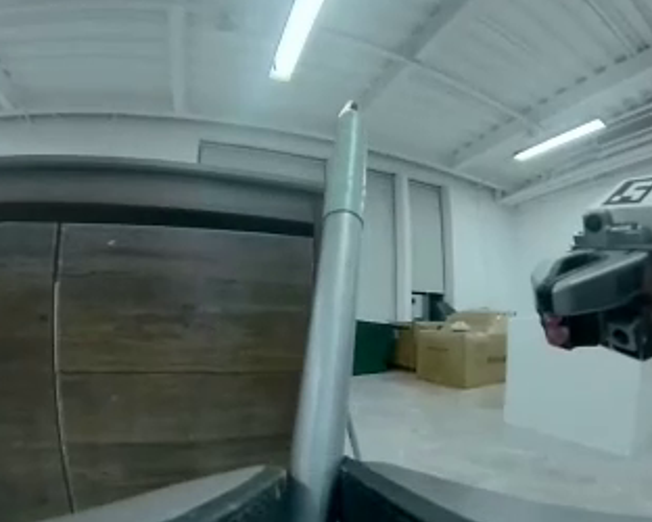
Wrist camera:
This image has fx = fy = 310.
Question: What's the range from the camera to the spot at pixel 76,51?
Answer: Around 88.0 inches.

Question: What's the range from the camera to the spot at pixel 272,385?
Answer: Around 17.1 inches.

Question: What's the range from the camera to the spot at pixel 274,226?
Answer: Around 18.9 inches.

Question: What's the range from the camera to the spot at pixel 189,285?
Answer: Around 16.3 inches.

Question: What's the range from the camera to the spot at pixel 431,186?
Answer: Around 186.7 inches.

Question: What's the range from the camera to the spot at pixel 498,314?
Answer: Around 108.5 inches.

